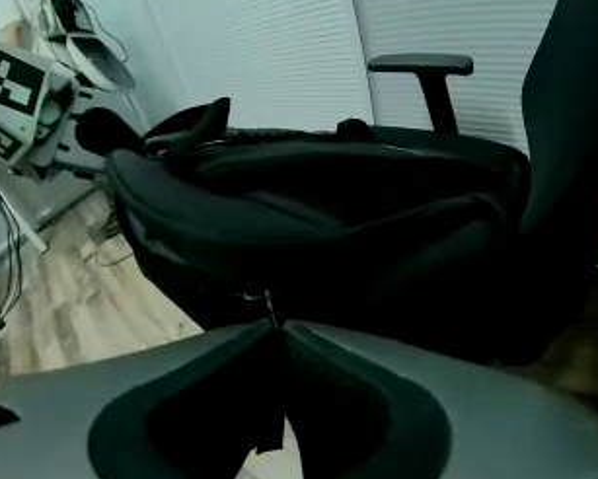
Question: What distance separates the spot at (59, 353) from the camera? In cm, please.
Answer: 110.8 centimetres.

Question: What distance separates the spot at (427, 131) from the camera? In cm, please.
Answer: 65.9 centimetres.

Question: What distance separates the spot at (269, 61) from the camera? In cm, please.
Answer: 103.6 centimetres.

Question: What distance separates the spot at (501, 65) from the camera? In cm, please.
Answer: 62.4 centimetres.

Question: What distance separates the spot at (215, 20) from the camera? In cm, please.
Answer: 101.7 centimetres.

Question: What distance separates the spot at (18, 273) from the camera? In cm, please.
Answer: 159.4 centimetres.

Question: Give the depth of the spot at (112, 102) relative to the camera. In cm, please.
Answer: 26.9 centimetres.

